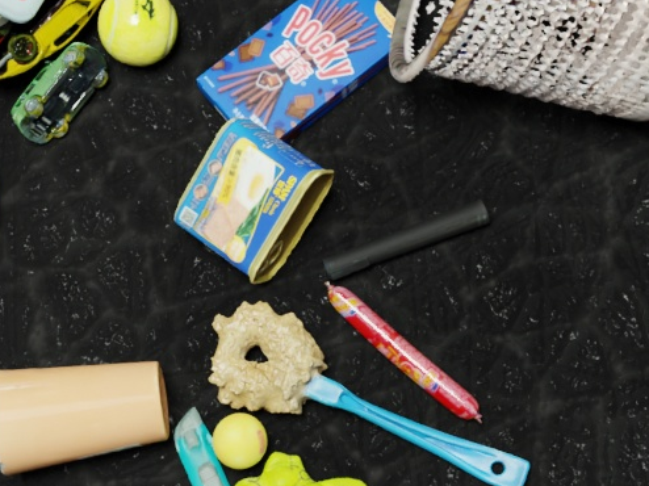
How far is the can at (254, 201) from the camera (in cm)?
91.8
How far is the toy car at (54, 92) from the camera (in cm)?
98.3
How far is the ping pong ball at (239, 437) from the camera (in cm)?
88.6
